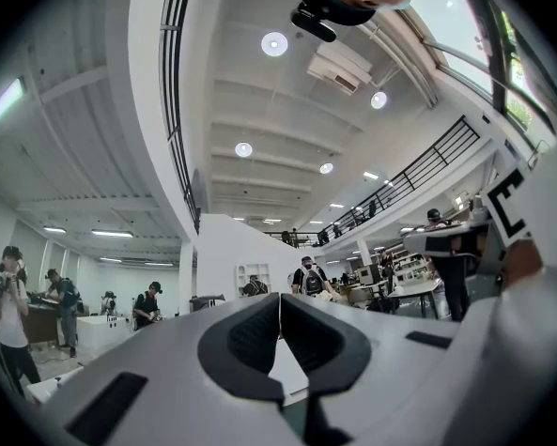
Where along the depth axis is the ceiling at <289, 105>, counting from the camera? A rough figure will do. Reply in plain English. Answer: It's 4.1 meters away.
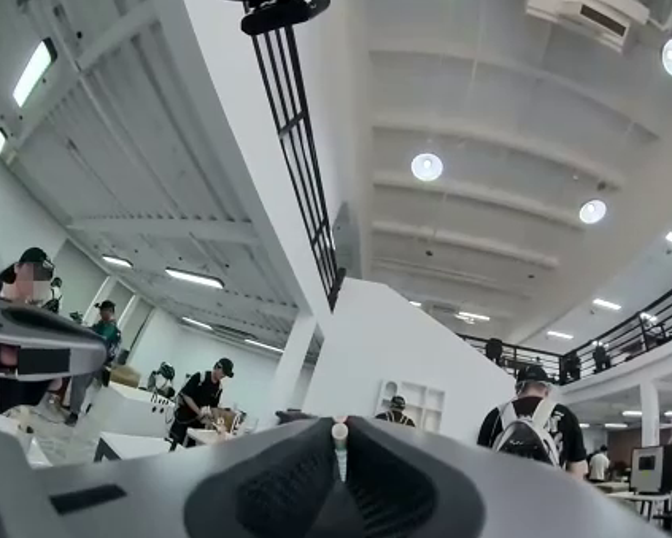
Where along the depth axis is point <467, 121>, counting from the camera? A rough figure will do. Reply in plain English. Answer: It's 4.2 meters away.
